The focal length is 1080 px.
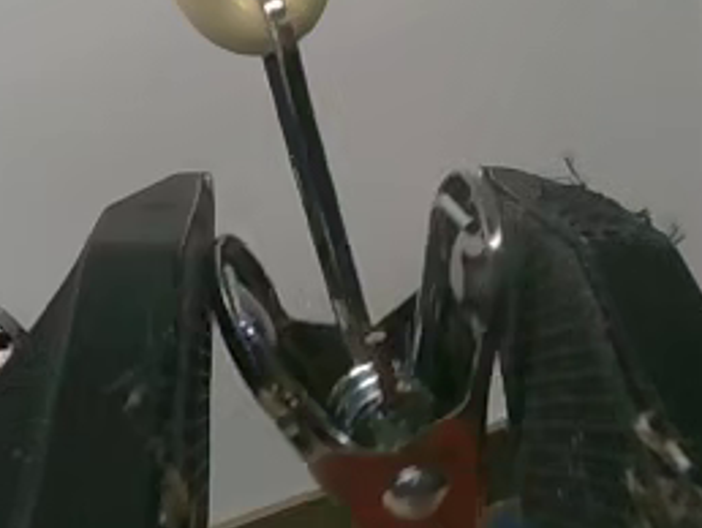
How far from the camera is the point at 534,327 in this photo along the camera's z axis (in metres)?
0.089

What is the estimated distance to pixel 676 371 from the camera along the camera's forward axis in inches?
2.84

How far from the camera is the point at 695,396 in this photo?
7.1cm

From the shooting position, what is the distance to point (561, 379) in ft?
0.272

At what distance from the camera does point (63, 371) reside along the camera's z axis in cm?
7.2

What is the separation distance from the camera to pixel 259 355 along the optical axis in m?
0.106

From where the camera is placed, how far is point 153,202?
9.0cm

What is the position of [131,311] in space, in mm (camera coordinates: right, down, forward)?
(-16, 3, 76)

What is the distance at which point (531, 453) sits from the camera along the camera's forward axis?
0.296ft

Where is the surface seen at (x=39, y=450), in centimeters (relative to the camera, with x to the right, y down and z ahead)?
(-1.9, 1.1, 6.7)

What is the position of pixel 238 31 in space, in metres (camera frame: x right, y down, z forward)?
(-0.012, -0.025, 0.114)

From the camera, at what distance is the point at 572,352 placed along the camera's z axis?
0.080 m
